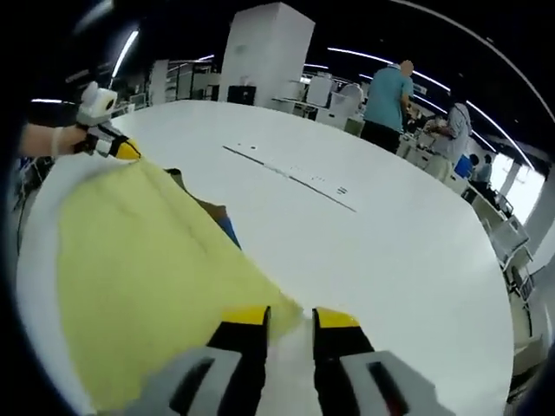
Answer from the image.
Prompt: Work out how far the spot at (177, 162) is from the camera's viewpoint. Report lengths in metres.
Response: 0.265

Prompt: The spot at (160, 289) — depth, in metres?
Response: 0.105

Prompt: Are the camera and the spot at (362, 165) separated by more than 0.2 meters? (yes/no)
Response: yes

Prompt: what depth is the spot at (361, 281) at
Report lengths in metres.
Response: 0.154

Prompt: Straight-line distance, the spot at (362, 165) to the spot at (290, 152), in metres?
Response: 0.179

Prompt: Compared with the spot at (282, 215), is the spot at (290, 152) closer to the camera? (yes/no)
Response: no

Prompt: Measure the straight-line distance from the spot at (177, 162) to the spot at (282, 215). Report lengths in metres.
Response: 0.218

